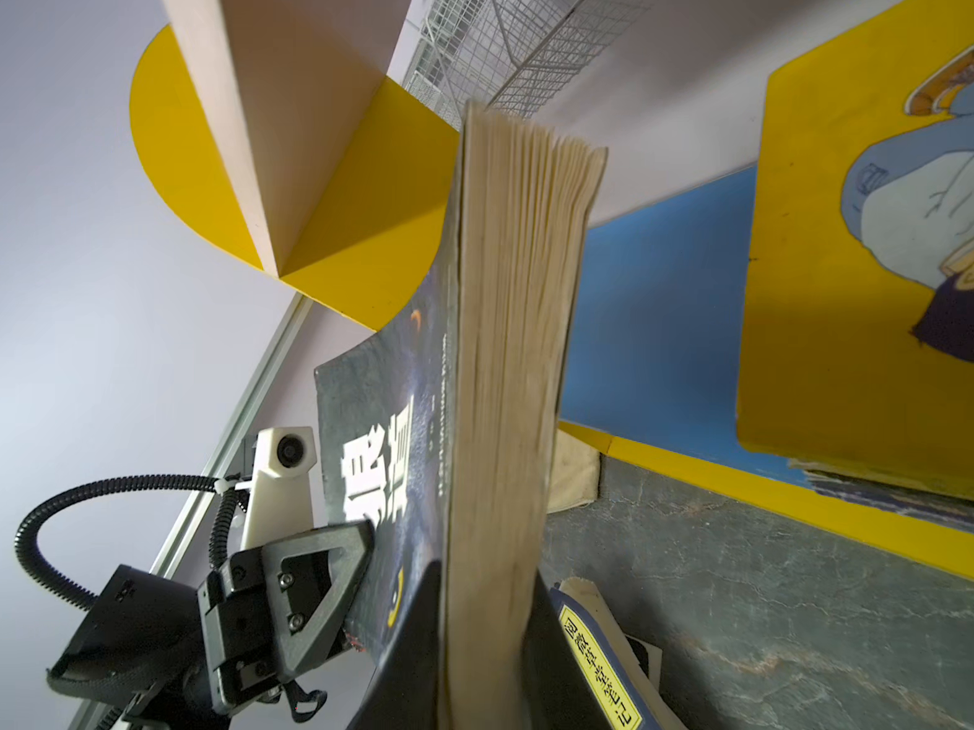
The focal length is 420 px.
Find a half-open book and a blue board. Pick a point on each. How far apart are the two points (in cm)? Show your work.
Half-open book: at (448, 504), depth ≈ 7.3 cm
Blue board: at (659, 313), depth ≈ 31.8 cm
Offset across the image ≈ 15.1 cm
Depth offset = 31.8 − 7.3 = 24.5 cm
Distance = √(offset across the image² + depth offset²) = √(15.1² + 24.5²) = 28.8 cm
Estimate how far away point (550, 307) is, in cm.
7.8
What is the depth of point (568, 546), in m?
0.487
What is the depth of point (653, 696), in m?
0.312
